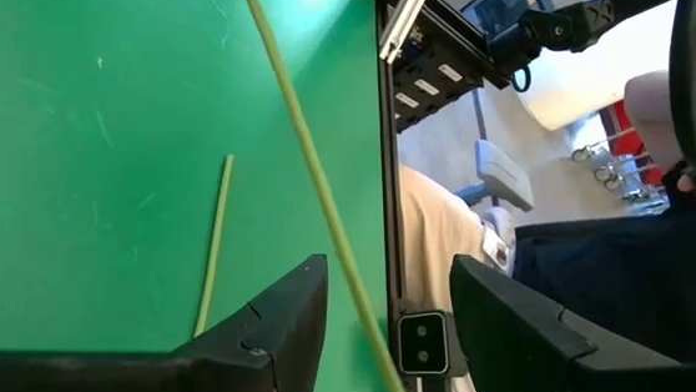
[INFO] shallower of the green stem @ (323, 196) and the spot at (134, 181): The spot at (134, 181)
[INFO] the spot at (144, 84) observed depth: 265 mm
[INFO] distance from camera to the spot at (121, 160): 239 mm
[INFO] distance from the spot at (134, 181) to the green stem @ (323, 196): 143 mm
